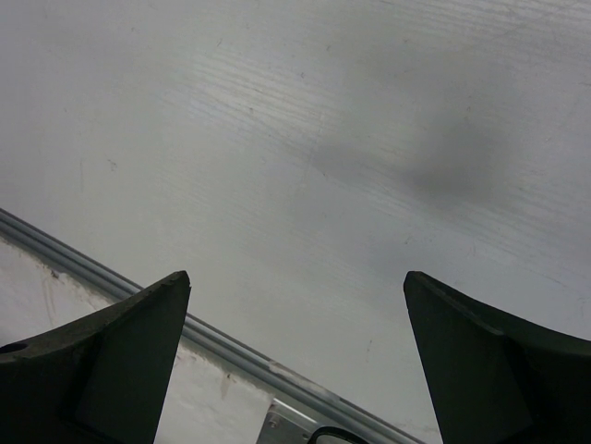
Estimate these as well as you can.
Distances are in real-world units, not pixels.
Prompt: What distance separates point 33,308 from point 45,215?
Response: 15.5 centimetres.

Prompt: Depth estimate for point 246,75, please.
Response: 21.2 centimetres.

Prompt: From where this photo was taken, how far away is point 523,154?
Response: 17.4 centimetres.

Prompt: Point 18,151 to point 81,257, how far?
Response: 11.1 centimetres.

Prompt: Does point 45,215 lie beyond 20 centimetres of the camera?
Response: Yes.

Prompt: Straight-line distance, point 246,75 to point 523,154?
Response: 15.4 centimetres.

Prompt: Depth of point 33,308 minus depth of point 81,257?
Response: 7.6 centimetres.

